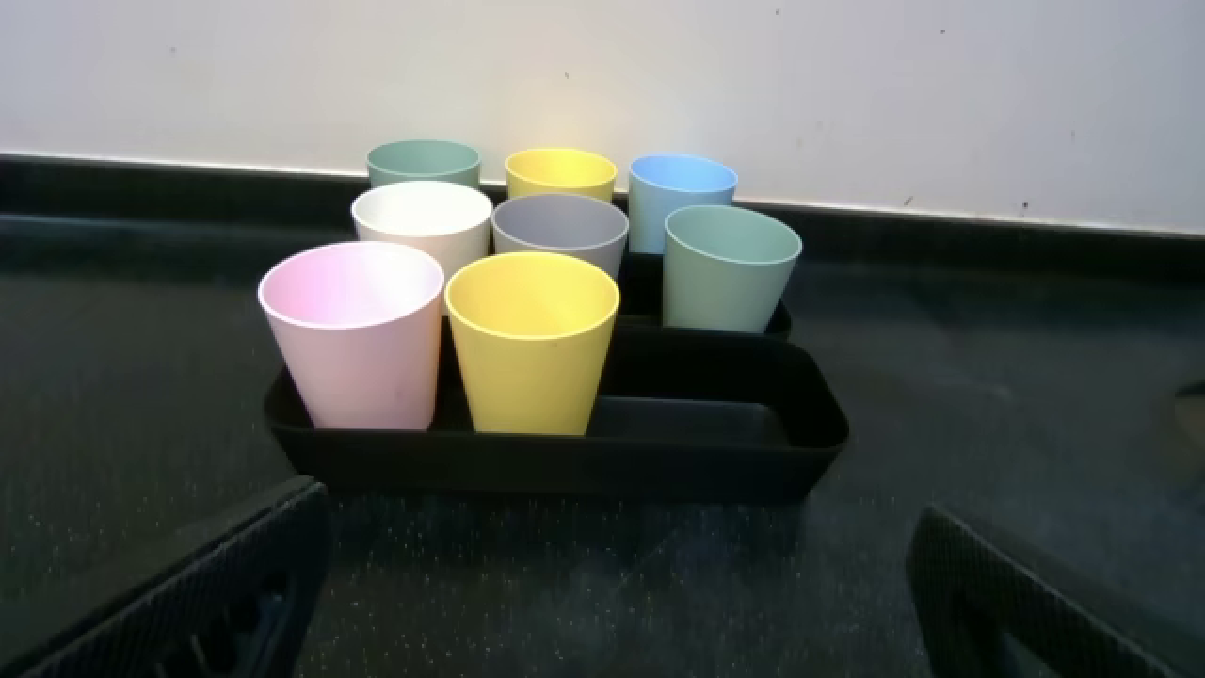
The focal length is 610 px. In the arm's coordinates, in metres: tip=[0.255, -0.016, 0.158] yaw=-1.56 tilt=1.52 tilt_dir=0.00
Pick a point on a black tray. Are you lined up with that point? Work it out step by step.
Black tray: at (718, 422)
Going straight down, the gripper lands: below the picture
Gap right in the picture ≈ 0.069 m
Gap up in the picture ≈ 0.205 m
Picture right, in the arm's axes = (cos(yaw), sin(yaw)) = (cos(-1.56), sin(-1.56)) = (0.011, -1.000)
Picture up, in the arm's axes = (-sin(yaw), cos(yaw)) = (1.000, 0.011)
Move = gap right × picture right + gap up × picture up = 0.069 × (0.011, -1.000) + 0.205 × (1.000, 0.011) = (0.206, -0.067) m
Target = tip + move = (0.255, -0.016) + (0.206, -0.067) = (0.461, -0.083) m
Length of the move = √(0.206² + (-0.067)²) = 0.217 m
Lined up (within 0.02 m)? 0.217 ≥ 0.02, so no
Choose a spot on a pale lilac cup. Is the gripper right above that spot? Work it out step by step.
Pale lilac cup: at (349, 294)
Going straight down, the gripper lands: below the picture
Gap right in the picture ≈ -0.121 m
Gap up in the picture ≈ 0.188 m
Picture right, in the arm's axes = (cos(yaw), sin(yaw)) = (cos(-1.56), sin(-1.56)) = (0.011, -1.000)
Picture up, in the arm's axes = (-sin(yaw), cos(yaw)) = (1.000, 0.011)
Move = gap right × picture right + gap up × picture up = -0.121 × (0.011, -1.000) + 0.188 × (1.000, 0.011) = (0.187, 0.123) m
Target = tip + move = (0.255, -0.016) + (0.187, 0.123) = (0.442, 0.107) m
Length of the move = √(0.187² + 0.123²) = 0.224 m
Lined up (within 0.02 m)? 0.224 ≥ 0.02, so no
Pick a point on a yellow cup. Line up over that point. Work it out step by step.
Yellow cup: at (533, 300)
Going straight down, the gripper lands: below the picture
Gap right in the picture ≈ -0.035 m
Gap up in the picture ≈ 0.198 m
Picture right, in the arm's axes = (cos(yaw), sin(yaw)) = (cos(-1.56), sin(-1.56)) = (0.011, -1.000)
Picture up, in the arm's axes = (-sin(yaw), cos(yaw)) = (1.000, 0.011)
Move = gap right × picture right + gap up × picture up = -0.035 × (0.011, -1.000) + 0.198 × (1.000, 0.011) = (0.198, 0.037) m
Target = tip + move = (0.255, -0.016) + (0.198, 0.037) = (0.453, 0.021) m
Length of the move = √(0.198² + 0.037²) = 0.201 m
Lined up before the move (within 0.02 m)? 0.201 ≥ 0.02, so no
